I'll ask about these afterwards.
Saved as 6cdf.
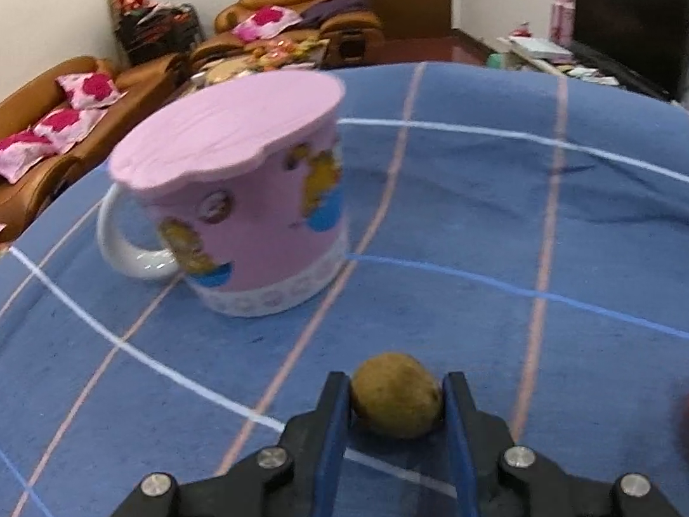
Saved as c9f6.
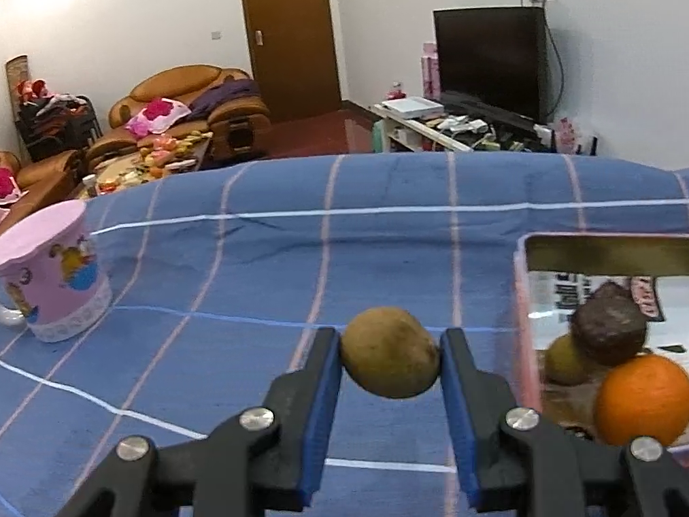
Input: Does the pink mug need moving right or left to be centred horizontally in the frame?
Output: right
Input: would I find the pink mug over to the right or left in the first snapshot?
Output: left
